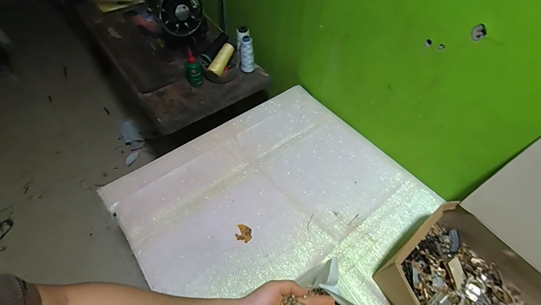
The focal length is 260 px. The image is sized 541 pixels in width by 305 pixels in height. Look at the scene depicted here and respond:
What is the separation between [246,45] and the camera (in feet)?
2.59

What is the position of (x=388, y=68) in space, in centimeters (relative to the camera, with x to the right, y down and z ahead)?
(25.5, -18.0, 57.1)

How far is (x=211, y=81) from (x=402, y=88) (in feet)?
1.77

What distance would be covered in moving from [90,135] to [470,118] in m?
1.79

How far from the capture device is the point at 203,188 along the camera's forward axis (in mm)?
623

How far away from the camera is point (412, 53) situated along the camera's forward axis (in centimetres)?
50.6

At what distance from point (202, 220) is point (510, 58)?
0.61 metres

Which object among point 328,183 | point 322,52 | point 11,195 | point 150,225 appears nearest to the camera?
point 150,225

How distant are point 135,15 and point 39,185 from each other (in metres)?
1.05

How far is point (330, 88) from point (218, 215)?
0.46 m

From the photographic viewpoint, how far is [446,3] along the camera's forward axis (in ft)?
1.40

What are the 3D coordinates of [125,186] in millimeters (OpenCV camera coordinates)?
(-337, 79, 613)

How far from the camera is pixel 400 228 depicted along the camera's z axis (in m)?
0.57

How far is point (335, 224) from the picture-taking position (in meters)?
0.57

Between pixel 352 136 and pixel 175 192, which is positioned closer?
pixel 175 192

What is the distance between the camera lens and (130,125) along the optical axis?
149.0 cm

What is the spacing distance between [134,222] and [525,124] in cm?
74.4

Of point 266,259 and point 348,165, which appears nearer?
point 266,259

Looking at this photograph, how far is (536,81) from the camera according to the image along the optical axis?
1.285 feet

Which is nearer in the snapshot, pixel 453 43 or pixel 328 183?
pixel 453 43

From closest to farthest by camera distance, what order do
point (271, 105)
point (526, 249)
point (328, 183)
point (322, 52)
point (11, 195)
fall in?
point (526, 249) → point (328, 183) → point (322, 52) → point (271, 105) → point (11, 195)

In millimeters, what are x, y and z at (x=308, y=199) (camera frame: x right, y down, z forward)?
(88, 109, 606)

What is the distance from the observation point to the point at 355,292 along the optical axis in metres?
0.49
